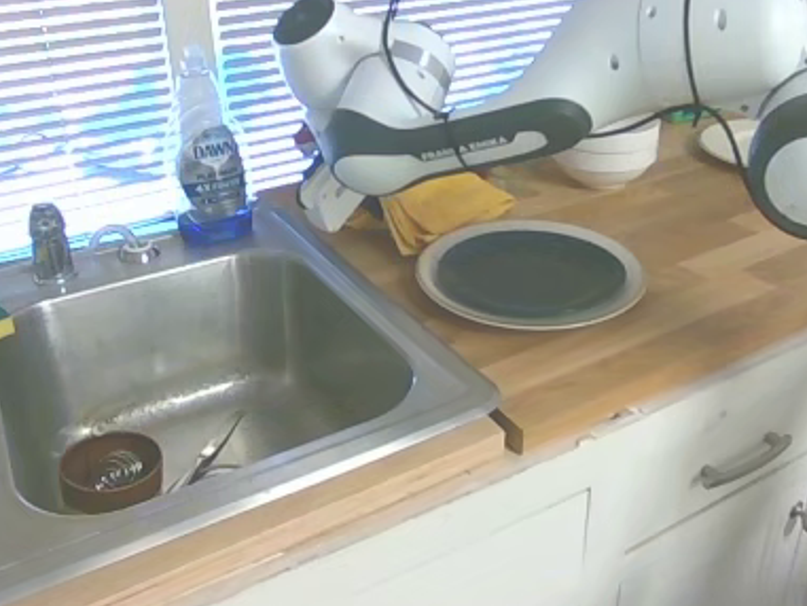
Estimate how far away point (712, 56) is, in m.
0.61
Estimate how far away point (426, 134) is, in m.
0.73
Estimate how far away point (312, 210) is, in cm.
94.9
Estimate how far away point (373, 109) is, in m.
0.77
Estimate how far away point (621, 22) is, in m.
0.65
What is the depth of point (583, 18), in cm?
67.0
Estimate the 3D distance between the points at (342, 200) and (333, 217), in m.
0.02
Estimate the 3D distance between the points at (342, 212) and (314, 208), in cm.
4.2
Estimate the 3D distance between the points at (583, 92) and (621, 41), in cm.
4.9
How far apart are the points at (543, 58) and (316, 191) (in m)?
0.33
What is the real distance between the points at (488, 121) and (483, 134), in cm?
1.2
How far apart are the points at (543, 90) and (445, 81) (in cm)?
15.9
